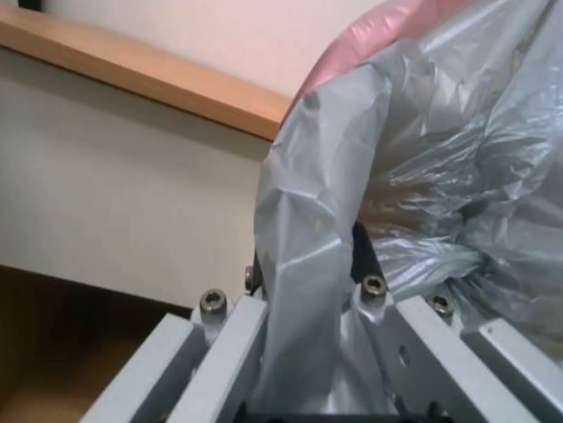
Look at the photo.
Please tell me the depth of point [427, 199] as seen from the camera.
Approximately 6.4 inches.
Please tell me the depth of point [103, 223] as seen from the camera.
Approximately 10.3 inches.
Please tell me the depth of point [479, 208] as seen from the camera.
Approximately 6.5 inches.
Please tell me the depth of point [534, 112] as seen from the camera.
Approximately 5.9 inches.
